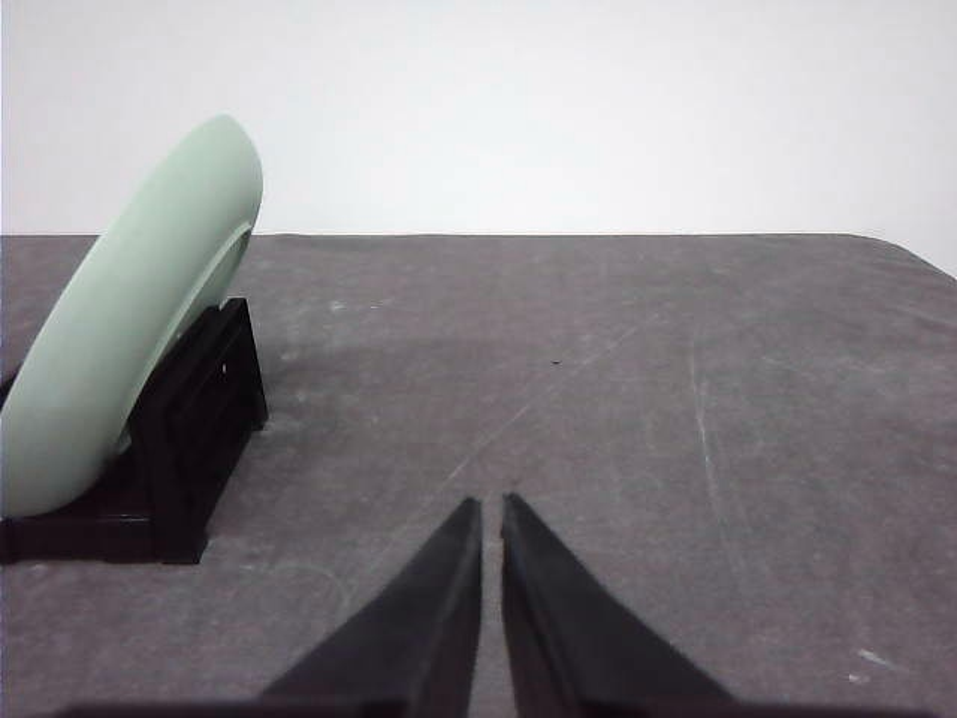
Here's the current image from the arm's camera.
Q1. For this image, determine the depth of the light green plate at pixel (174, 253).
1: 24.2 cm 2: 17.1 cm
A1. 1

